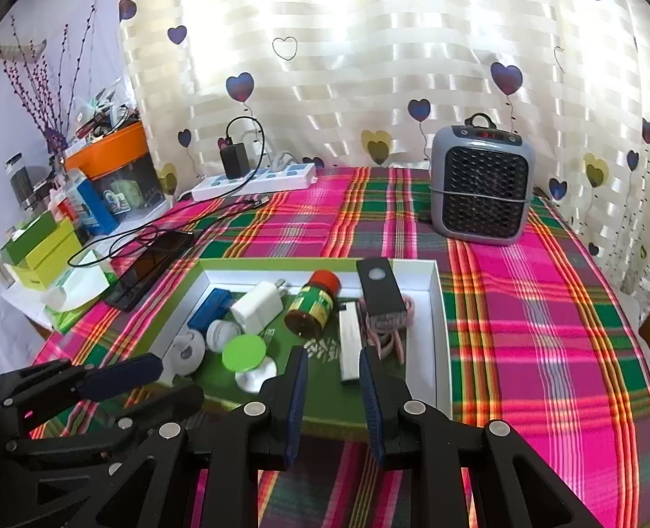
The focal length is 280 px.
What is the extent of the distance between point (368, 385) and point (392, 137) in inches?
19.75

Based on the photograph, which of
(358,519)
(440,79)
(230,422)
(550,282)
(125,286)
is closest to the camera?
(230,422)

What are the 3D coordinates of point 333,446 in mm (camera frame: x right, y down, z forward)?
(5, 115, 152)

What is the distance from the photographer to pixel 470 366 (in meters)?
0.179

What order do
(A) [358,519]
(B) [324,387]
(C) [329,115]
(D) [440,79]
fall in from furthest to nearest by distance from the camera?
(C) [329,115] → (D) [440,79] → (B) [324,387] → (A) [358,519]

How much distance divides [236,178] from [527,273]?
1.666 feet

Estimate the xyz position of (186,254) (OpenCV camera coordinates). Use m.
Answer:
(-0.197, -0.016, 0.366)

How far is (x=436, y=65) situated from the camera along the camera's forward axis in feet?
1.224

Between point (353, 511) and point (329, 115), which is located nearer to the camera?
point (353, 511)

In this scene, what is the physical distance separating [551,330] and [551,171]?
1.268ft

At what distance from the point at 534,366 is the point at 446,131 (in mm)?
236

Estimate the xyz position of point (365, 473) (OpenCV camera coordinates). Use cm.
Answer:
(2.4, 12.6, 13.4)

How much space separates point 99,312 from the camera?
11.54 inches

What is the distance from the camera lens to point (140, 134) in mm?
454

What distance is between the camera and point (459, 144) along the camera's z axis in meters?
0.240

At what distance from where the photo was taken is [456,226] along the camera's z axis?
0.936ft

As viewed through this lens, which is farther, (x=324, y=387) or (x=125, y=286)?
(x=125, y=286)

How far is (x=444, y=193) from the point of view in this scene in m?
0.275

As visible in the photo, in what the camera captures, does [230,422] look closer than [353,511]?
Yes

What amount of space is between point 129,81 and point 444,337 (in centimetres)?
78.1

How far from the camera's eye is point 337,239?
33.7 centimetres

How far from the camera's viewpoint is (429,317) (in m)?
0.222

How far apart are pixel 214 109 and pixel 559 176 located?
2.351ft
